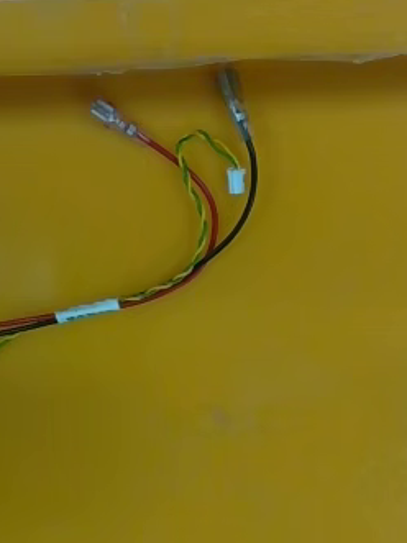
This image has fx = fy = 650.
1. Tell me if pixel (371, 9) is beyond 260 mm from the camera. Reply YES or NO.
NO
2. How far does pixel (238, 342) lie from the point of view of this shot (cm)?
23.4 cm
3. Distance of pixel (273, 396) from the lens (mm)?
240 mm
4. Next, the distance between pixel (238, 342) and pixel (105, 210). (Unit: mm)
66 mm
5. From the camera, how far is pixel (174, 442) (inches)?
9.8 in
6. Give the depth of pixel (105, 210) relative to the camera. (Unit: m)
0.220 m
